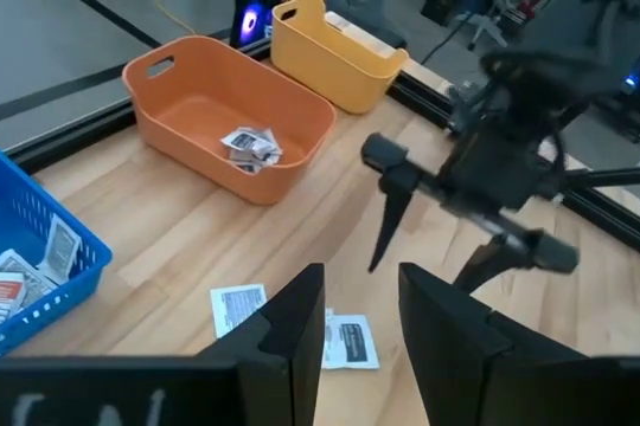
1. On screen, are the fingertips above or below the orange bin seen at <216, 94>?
below
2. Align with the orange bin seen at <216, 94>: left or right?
left
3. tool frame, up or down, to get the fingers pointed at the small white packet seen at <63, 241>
down
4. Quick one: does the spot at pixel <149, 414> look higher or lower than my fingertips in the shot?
lower
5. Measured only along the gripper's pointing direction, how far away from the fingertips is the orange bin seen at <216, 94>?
417 mm
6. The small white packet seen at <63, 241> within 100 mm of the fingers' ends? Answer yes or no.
no
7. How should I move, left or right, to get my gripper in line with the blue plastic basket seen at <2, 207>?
left
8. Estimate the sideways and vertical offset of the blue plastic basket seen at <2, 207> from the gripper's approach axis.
left 289 mm, down 48 mm
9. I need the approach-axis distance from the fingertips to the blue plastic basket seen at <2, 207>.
209 mm
